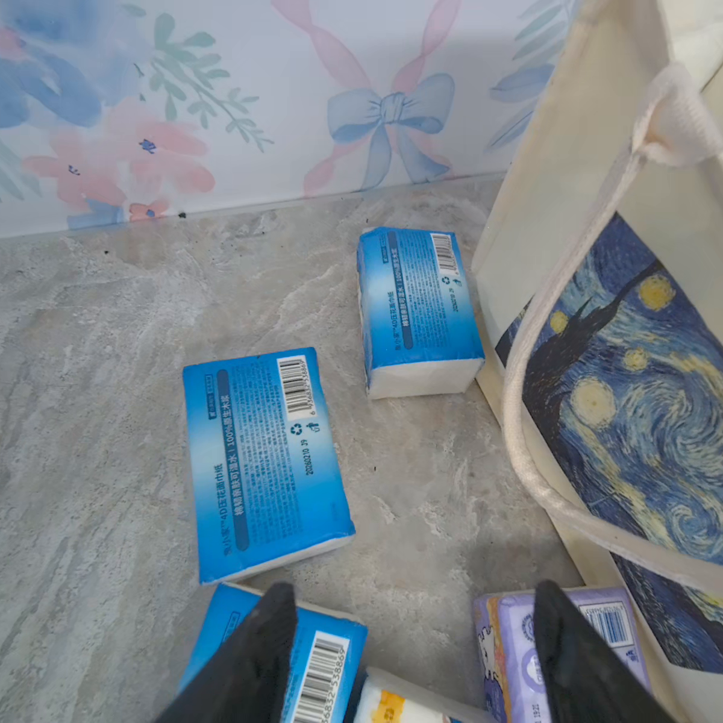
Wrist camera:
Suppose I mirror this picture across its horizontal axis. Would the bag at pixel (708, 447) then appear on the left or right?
Right

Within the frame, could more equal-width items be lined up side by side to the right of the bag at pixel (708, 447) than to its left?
No

